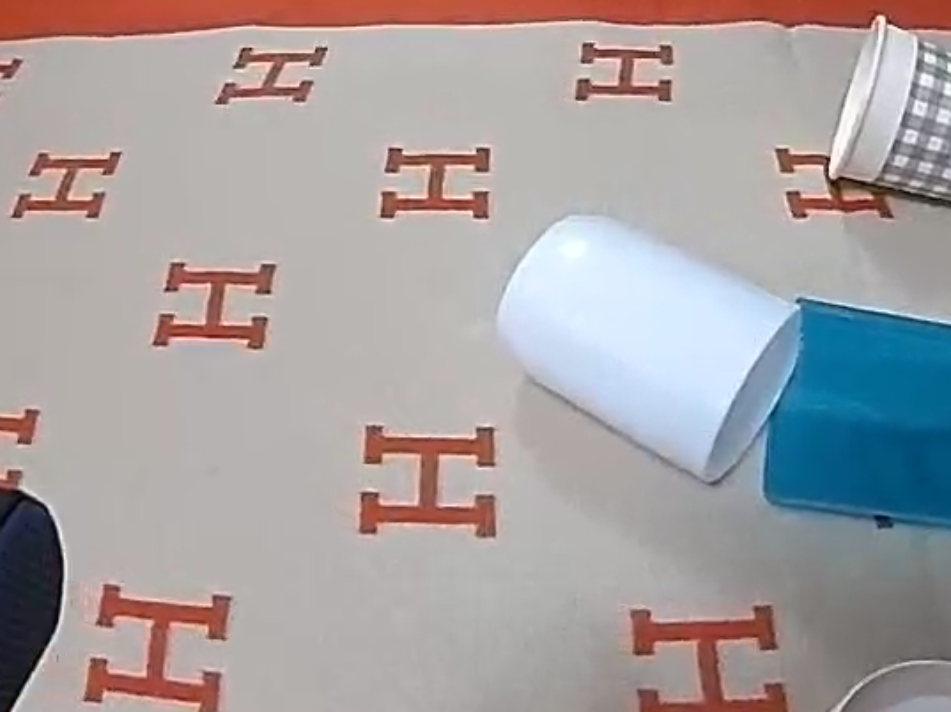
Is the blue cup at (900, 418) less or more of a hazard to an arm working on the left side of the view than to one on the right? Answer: less
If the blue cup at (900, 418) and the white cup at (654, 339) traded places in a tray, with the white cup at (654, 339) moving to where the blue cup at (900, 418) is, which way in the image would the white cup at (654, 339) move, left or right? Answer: right
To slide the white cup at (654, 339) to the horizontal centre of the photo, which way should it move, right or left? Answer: left
